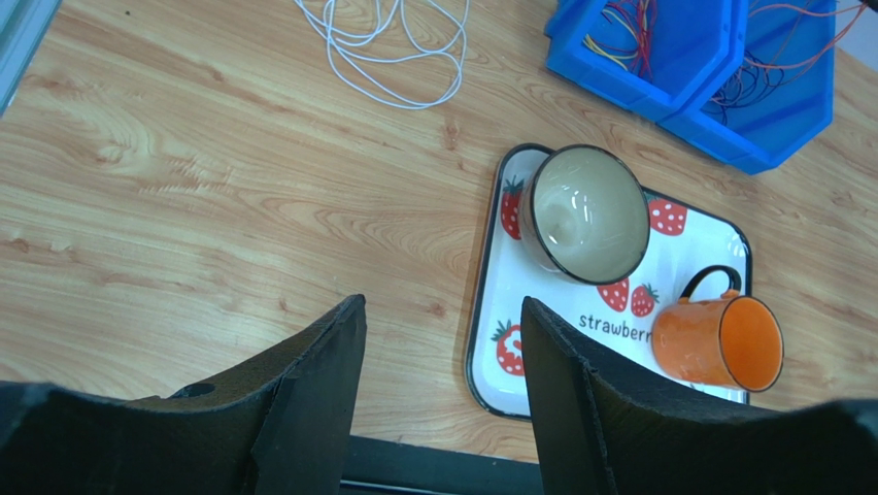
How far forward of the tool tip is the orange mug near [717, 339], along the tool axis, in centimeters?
~11.6 cm.
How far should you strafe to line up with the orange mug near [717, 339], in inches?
Right by 9.7 in.
